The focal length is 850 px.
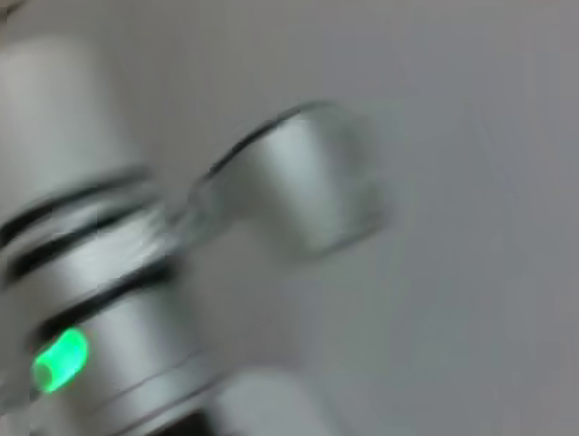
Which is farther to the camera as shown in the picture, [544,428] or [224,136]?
[224,136]

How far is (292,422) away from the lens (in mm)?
729

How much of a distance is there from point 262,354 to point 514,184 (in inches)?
13.75

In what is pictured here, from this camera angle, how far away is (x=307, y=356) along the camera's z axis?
0.769m

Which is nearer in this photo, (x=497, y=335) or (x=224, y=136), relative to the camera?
(x=497, y=335)

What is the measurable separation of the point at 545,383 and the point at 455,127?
19.0 cm

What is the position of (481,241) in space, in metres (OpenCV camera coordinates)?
(0.133, 0.017, 0.587)

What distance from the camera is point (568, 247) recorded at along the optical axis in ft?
1.720

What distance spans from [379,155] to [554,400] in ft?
0.785

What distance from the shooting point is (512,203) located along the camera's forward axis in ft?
1.848

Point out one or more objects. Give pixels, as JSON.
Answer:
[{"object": "green light", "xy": [62, 359]}]

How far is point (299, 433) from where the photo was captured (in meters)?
0.714

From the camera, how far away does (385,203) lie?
26.20 inches

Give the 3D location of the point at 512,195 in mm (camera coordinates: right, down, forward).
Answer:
(148, -15, 563)

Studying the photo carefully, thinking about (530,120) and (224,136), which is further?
(224,136)

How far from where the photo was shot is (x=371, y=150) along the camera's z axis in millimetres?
680

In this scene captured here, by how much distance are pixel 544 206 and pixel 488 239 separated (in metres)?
0.054

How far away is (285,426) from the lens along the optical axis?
2.364ft
